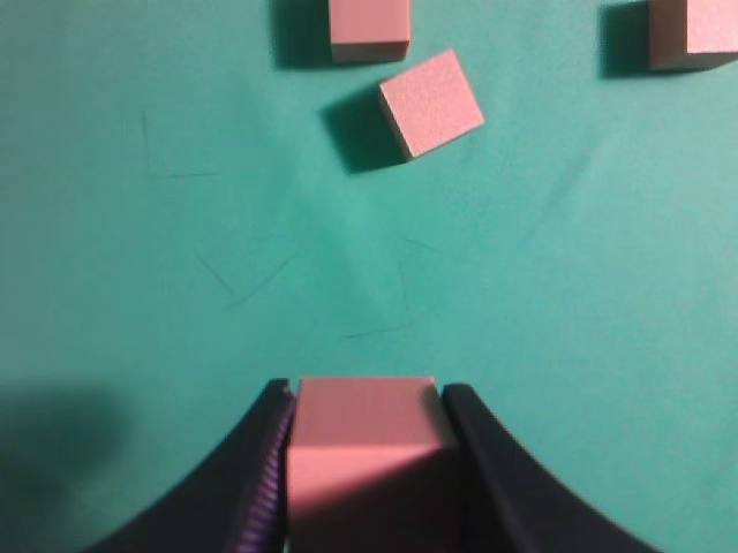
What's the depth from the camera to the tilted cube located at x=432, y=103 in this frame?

Approx. 8.2 inches.

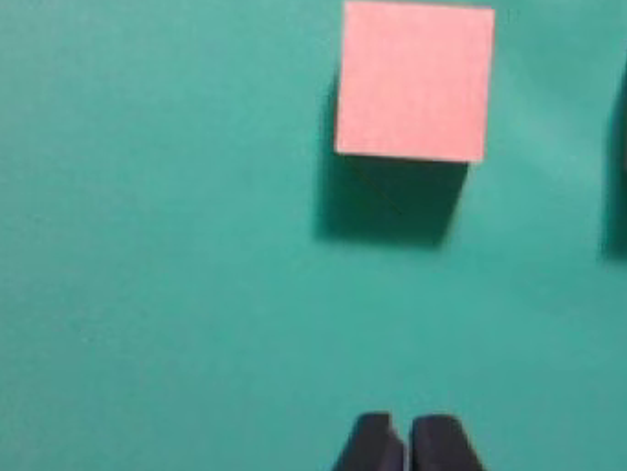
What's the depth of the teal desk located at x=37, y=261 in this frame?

Approx. 8.9 inches.

